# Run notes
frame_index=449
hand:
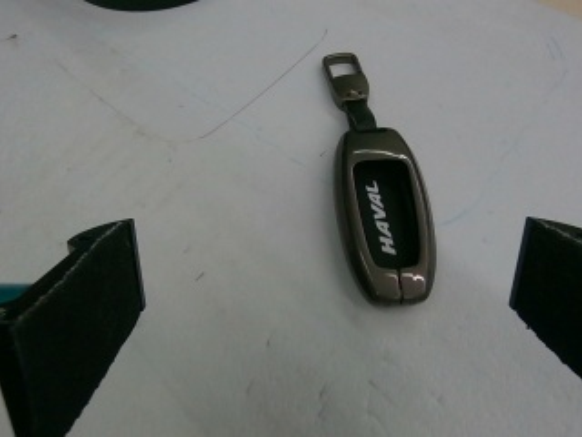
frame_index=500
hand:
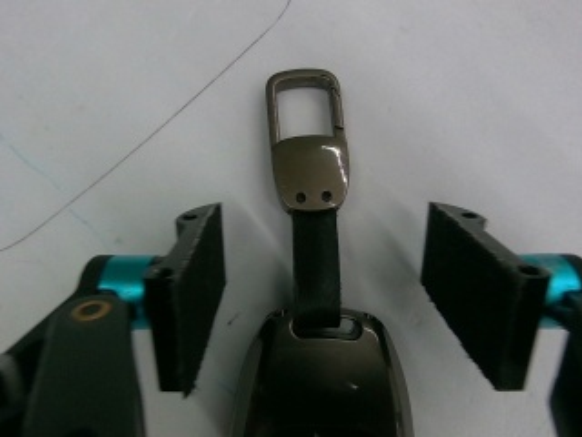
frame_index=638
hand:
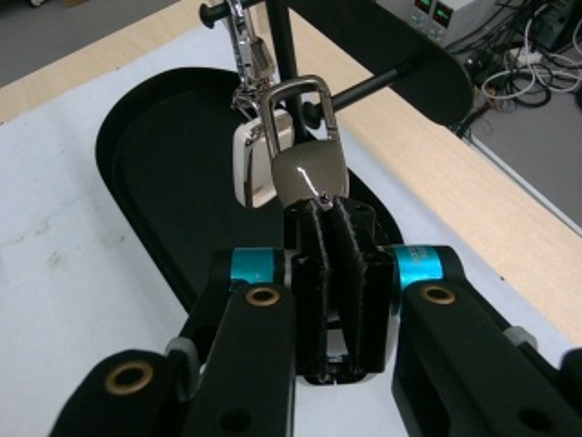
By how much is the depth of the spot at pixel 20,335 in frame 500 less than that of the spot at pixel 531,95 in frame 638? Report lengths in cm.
107.6 cm

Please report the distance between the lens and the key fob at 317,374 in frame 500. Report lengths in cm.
8.4 cm

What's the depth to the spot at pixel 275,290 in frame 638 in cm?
7.4 cm

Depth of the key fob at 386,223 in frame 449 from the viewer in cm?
17.2 cm

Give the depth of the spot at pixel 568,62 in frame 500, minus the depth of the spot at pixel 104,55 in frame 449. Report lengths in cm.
-12.8 cm

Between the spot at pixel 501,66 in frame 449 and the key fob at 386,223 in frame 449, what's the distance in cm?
14.1 cm

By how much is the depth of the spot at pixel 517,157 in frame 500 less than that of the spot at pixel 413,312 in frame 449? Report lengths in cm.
5.4 cm

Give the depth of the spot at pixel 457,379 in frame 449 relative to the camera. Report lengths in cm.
15.4 cm

